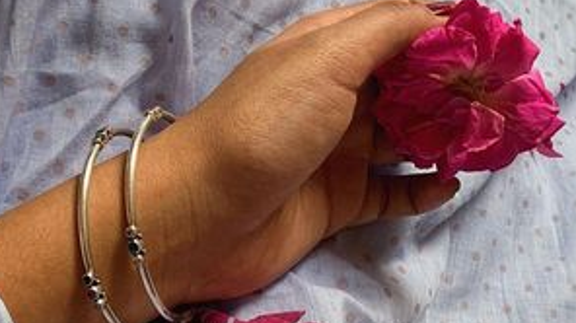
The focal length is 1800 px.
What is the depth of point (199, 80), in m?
0.58
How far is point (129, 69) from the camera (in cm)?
56.1
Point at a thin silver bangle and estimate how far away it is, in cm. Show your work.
Pixel: (135, 230)
Opposite edges: (150, 107), (164, 318)
Apparent span = sqrt((164 - 150)**2 + (318 - 107)**2) = 211 px
True span ~ 6.2 cm
Distance from the camera = focal length * true span / apparent span = 1800 * 6.2 / 211 = 52.9 cm
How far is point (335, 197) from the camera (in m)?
0.57
